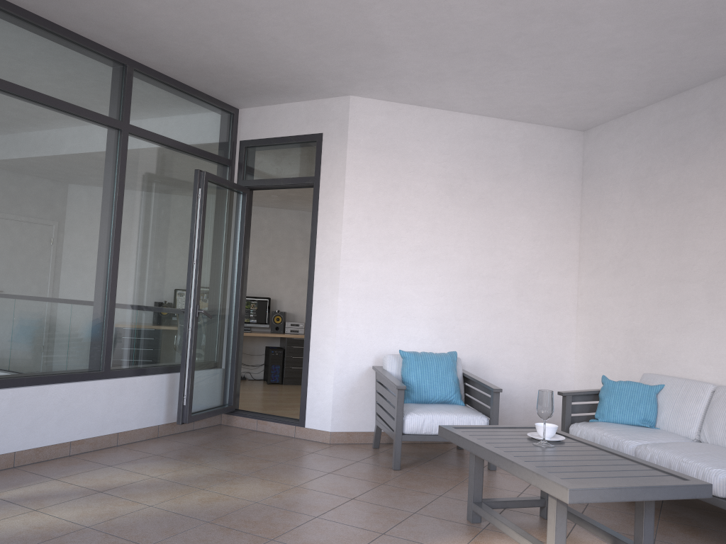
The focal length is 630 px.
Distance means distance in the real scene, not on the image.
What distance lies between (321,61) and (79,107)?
1.72 m

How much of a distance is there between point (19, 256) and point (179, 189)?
1.50m

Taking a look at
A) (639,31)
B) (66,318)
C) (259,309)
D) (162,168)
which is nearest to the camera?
(639,31)

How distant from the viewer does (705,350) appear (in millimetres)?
4417

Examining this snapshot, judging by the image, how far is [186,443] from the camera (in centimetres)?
486

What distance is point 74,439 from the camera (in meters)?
4.34

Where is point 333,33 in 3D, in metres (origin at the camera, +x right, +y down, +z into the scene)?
(-0.19, -1.55, 4.09)

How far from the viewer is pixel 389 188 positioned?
5354mm

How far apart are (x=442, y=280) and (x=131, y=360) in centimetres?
263

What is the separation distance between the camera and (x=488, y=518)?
323 centimetres

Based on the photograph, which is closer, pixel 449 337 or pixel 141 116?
pixel 141 116

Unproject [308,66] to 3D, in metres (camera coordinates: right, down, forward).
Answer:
(-0.40, -1.53, 4.68)

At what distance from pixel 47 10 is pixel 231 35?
1.15 m

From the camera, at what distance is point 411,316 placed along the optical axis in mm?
5373

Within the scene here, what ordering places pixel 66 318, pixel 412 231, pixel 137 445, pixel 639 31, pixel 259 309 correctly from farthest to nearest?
pixel 259 309 → pixel 412 231 → pixel 137 445 → pixel 66 318 → pixel 639 31

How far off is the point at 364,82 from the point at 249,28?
1.15 m

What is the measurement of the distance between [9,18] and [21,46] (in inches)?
6.6

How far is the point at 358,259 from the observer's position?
525 centimetres

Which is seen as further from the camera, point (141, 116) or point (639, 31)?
point (141, 116)

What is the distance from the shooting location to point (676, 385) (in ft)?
14.3

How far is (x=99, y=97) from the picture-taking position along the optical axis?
453 cm

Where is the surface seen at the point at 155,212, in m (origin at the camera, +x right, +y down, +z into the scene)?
(-1.65, -0.48, 5.02)
